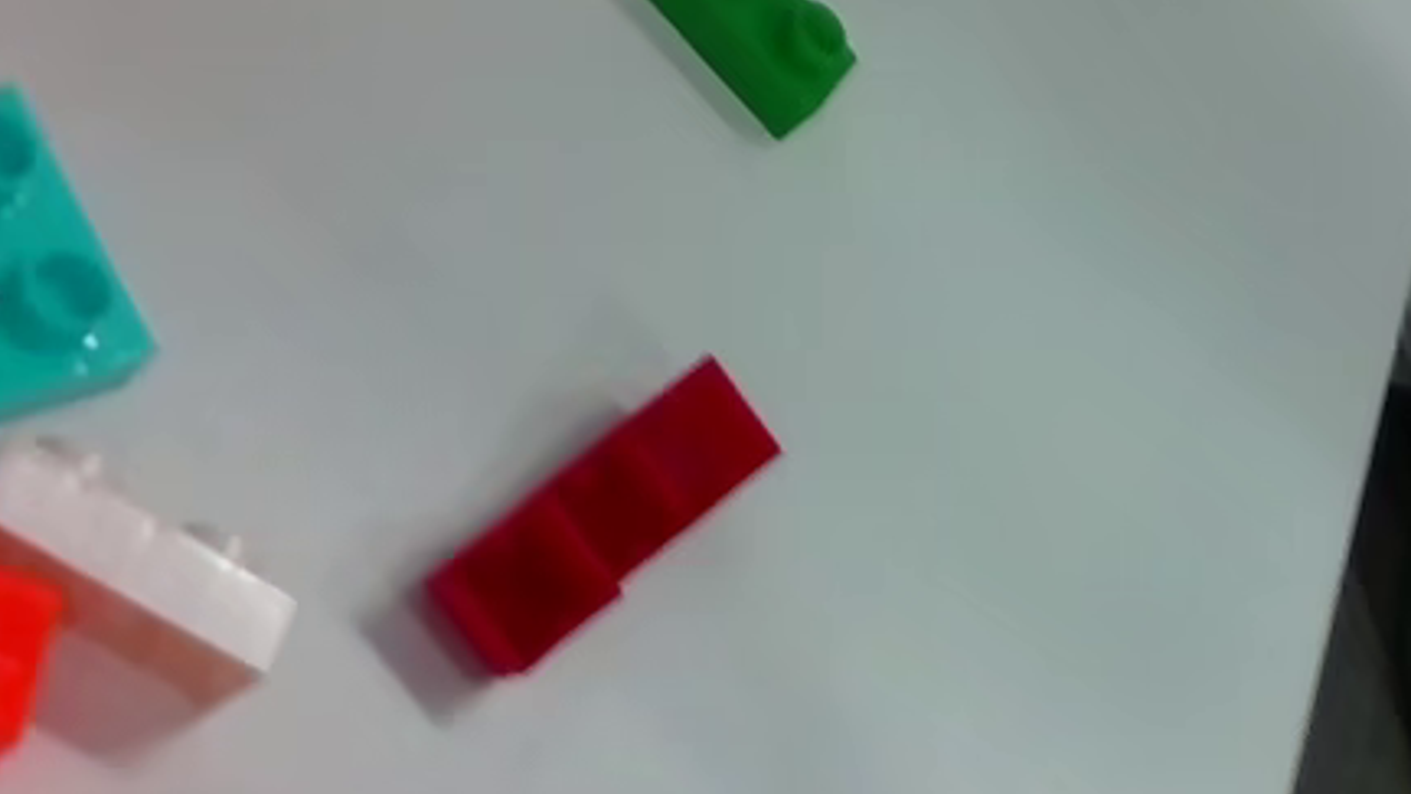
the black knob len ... Not in the image
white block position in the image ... (125, 593)
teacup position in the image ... No teacup in view
